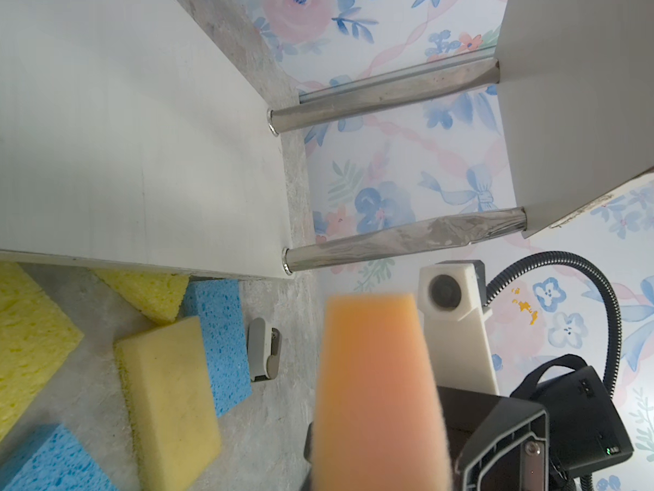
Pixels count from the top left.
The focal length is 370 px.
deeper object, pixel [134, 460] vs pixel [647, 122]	pixel [134, 460]
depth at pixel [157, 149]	10 inches
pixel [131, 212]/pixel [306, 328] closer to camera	pixel [131, 212]
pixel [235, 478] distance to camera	15 inches
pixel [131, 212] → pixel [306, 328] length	17 inches
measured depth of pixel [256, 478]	16 inches
